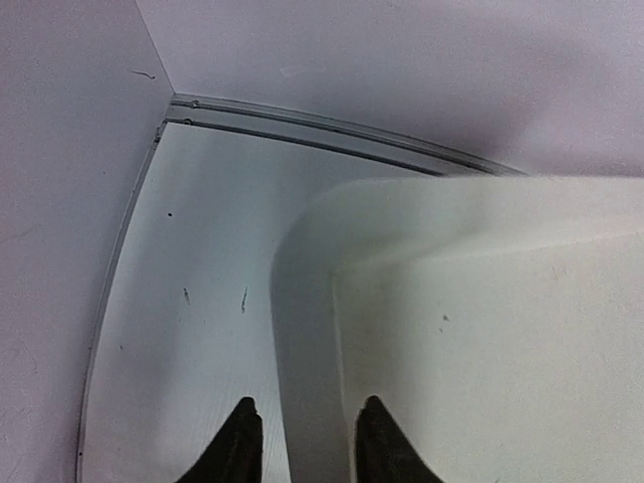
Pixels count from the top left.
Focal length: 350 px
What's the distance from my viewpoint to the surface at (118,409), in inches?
The camera is 11.8 inches from the surface at (118,409).
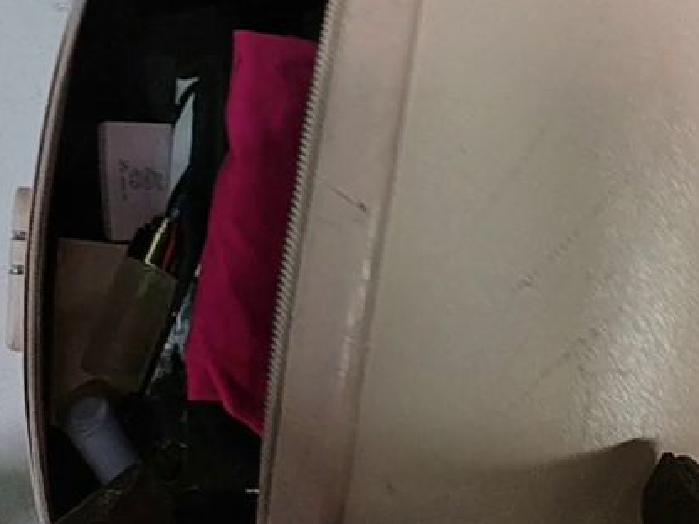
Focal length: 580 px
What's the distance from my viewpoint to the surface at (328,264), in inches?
The camera is 3.3 inches from the surface at (328,264).
